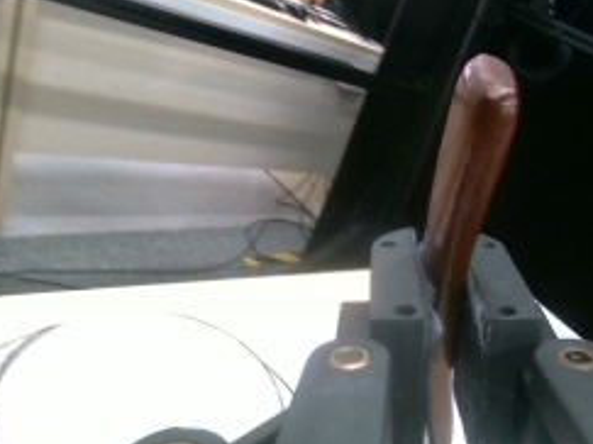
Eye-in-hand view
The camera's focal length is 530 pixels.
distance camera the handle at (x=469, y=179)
3.1 in
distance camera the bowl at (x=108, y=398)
9.2 in
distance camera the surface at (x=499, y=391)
2.9 in
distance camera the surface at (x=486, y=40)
55.5 in
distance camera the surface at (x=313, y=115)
75.1 in
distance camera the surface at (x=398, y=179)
62.9 in
